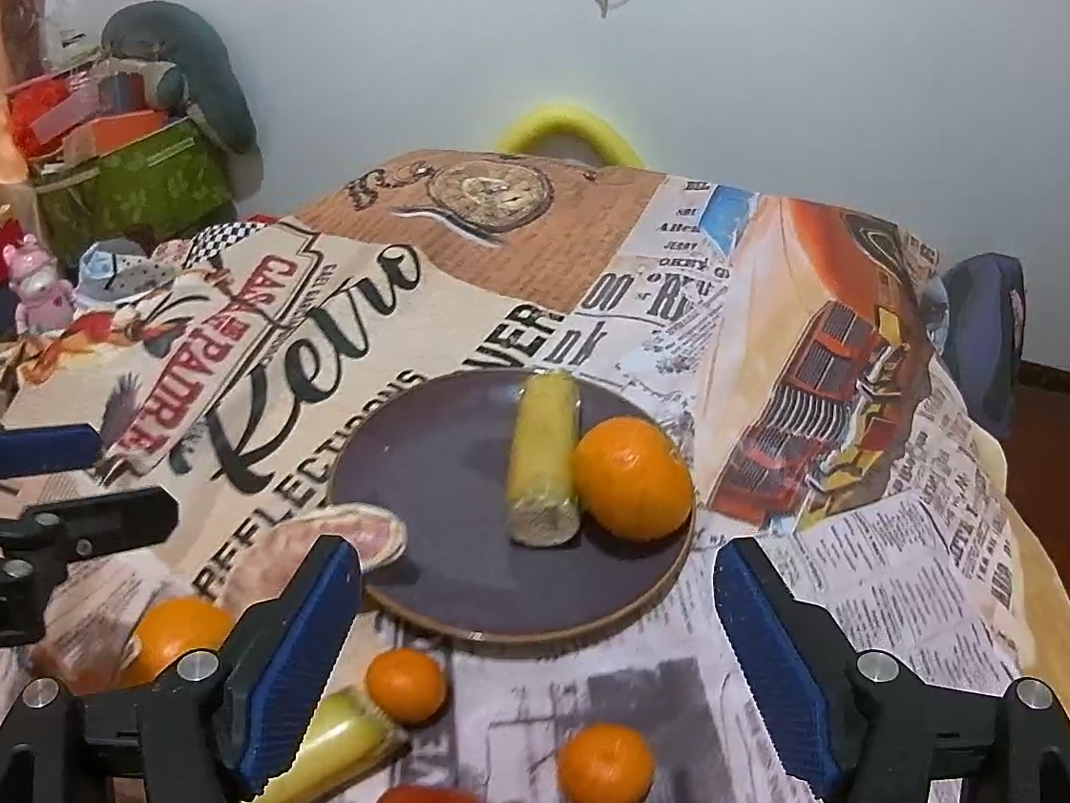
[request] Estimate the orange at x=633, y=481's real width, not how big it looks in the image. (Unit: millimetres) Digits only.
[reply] 53
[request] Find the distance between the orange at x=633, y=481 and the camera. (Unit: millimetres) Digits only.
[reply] 269
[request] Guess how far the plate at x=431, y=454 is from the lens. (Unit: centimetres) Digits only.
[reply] 34.1
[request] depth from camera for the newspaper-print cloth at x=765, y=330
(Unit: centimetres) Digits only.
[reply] 42.0
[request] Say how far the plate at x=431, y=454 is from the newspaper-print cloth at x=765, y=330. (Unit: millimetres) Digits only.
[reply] 262
